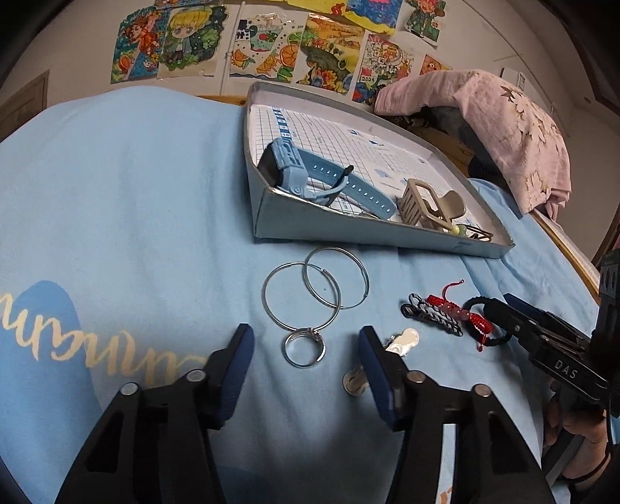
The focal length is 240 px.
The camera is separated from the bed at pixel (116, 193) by 10 cm.
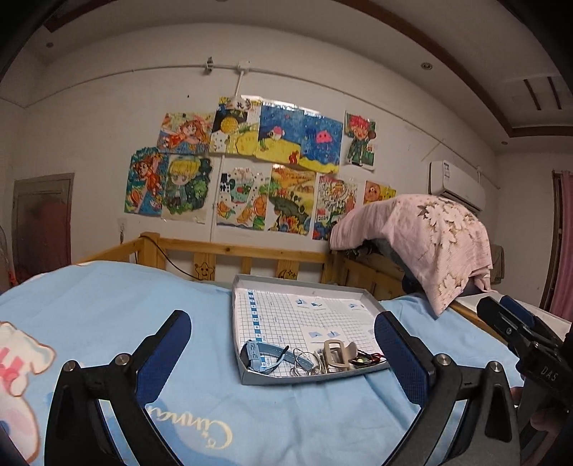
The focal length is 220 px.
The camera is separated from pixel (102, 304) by 24 cm.
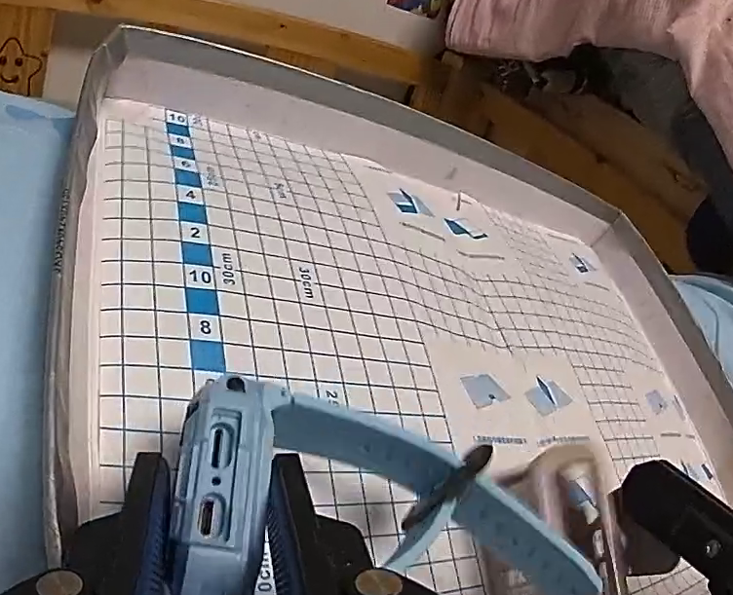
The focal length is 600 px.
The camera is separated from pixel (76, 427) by 12 cm.
